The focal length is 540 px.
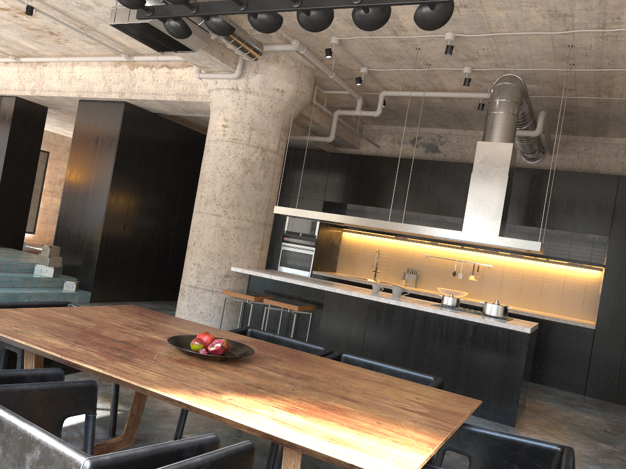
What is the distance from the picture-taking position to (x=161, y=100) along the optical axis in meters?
7.55

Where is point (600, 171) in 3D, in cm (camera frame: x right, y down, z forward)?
(444, -98, 839)

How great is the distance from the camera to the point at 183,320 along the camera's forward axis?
3.52m

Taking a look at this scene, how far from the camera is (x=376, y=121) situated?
988 cm

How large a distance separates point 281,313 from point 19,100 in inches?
245

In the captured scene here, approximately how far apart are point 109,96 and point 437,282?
603 centimetres

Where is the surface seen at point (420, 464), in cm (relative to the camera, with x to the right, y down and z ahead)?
(34, 73, 171)

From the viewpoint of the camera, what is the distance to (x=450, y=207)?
8.34m

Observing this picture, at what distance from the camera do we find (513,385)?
5.15 metres

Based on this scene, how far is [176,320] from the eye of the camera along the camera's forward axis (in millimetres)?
3478

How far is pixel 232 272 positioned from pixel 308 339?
1.29 m

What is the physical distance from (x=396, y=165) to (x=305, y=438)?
24.2ft

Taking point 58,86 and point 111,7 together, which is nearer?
point 111,7

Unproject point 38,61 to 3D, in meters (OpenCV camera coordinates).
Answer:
(-4.46, -2.80, 8.79)

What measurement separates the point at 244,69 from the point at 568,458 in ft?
18.7

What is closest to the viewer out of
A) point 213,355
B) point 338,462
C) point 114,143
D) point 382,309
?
point 338,462

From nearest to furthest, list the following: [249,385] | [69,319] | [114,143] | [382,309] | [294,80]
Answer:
1. [249,385]
2. [69,319]
3. [382,309]
4. [294,80]
5. [114,143]

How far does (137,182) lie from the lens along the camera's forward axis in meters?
8.44

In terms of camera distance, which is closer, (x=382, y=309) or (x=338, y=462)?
(x=338, y=462)

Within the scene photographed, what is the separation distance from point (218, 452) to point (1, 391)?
809mm

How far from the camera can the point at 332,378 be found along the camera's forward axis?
263cm

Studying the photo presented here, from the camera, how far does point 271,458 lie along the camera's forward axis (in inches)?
119

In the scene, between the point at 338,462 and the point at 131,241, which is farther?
the point at 131,241
